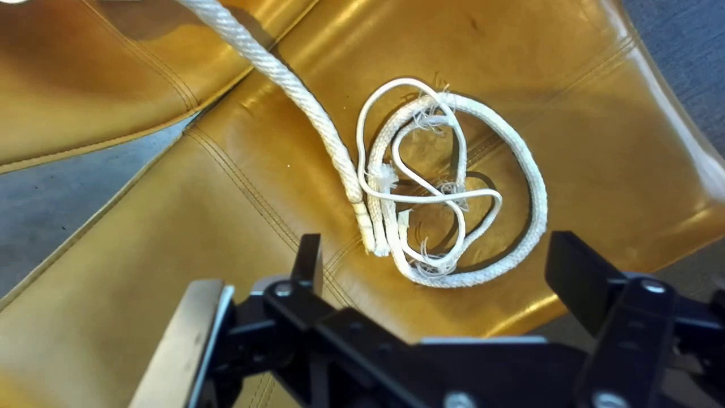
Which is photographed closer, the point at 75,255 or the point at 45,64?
the point at 75,255

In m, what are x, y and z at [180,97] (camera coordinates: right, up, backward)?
(-0.165, 0.098, -0.380)

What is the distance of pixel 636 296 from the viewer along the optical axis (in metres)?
0.107

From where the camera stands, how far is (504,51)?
40.4 centimetres

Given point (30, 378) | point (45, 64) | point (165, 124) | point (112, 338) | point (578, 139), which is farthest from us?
point (578, 139)

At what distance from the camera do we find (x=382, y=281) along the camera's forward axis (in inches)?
19.07

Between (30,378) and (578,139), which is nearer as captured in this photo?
(30,378)

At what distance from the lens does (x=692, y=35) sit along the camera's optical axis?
105.6 centimetres

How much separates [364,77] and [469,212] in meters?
0.185

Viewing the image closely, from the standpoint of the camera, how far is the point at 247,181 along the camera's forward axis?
16.57 inches

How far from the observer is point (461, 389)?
7.5 cm

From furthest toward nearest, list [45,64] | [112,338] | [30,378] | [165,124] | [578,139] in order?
1. [578,139]
2. [165,124]
3. [45,64]
4. [112,338]
5. [30,378]

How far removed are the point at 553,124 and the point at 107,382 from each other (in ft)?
1.423

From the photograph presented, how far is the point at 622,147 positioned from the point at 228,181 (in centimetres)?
40.2

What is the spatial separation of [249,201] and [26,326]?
8.49 inches

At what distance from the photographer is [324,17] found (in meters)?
0.397

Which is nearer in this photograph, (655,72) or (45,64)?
(45,64)

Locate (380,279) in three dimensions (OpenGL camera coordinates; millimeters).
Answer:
(22, -88, -484)

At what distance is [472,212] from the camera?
0.460 meters

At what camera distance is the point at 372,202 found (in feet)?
1.493

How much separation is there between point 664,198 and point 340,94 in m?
0.358

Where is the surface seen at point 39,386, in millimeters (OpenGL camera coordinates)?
(-173, -98, -223)

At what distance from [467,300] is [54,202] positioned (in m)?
0.526
